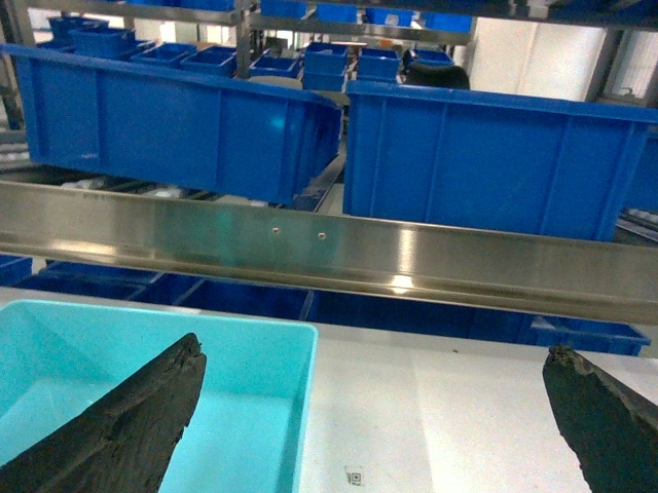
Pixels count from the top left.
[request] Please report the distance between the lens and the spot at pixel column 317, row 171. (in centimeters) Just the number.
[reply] 73.2
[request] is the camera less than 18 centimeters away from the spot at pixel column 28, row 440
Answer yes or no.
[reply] No.
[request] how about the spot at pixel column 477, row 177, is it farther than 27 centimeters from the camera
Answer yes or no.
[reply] Yes.
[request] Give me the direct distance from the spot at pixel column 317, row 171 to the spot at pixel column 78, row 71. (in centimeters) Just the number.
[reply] 38.9
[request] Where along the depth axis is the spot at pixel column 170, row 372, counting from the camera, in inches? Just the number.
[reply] 3.3
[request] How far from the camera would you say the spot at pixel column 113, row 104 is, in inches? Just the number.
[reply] 24.3
